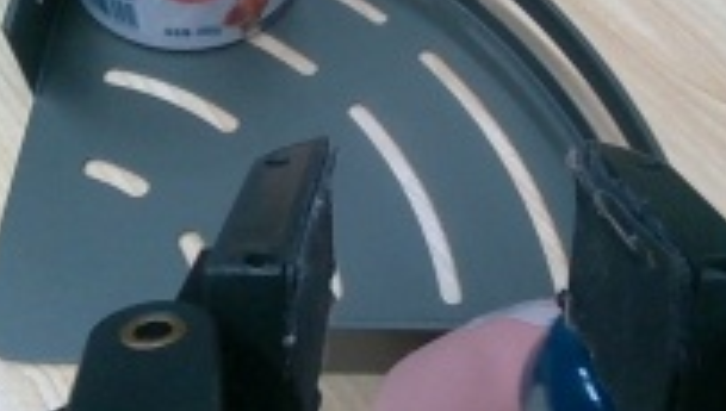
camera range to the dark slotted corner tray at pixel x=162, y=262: 26 cm
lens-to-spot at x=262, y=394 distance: 8 cm
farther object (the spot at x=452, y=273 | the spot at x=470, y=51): the spot at x=470, y=51
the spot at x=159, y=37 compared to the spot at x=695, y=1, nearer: the spot at x=159, y=37
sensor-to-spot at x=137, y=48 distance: 30 cm
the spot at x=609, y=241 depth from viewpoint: 9 cm
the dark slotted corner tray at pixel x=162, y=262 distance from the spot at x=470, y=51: 15 cm
